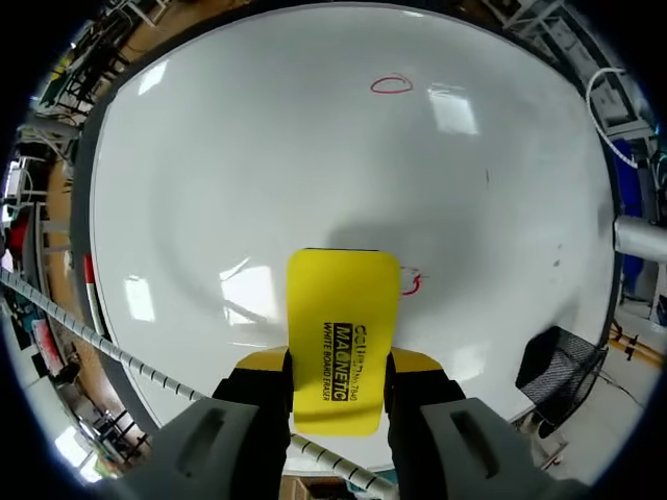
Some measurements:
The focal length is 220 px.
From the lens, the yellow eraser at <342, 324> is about 0.088 m away.
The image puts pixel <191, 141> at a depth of 0.139 m.
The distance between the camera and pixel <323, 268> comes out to 0.089 m.
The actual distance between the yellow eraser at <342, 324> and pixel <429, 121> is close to 0.163 m.
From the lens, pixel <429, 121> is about 0.141 m away.
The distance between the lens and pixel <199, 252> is 0.149 m.
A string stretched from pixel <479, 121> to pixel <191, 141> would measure 0.256 m.
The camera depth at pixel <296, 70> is 0.135 m.
